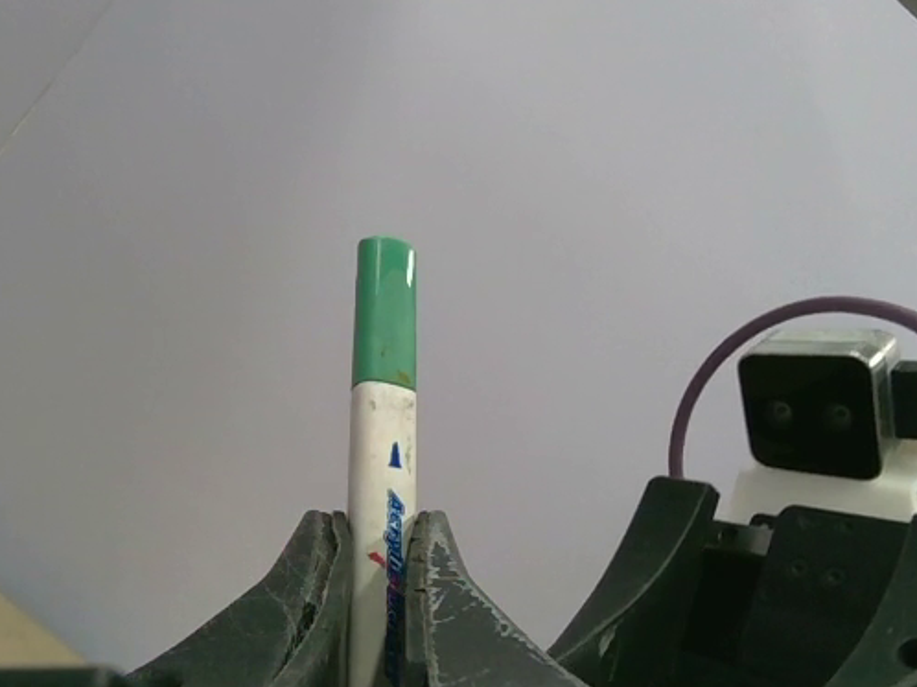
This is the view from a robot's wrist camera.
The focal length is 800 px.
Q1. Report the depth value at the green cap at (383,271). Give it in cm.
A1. Close to 15.2 cm.

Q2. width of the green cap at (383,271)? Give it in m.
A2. Best guess: 0.011 m.

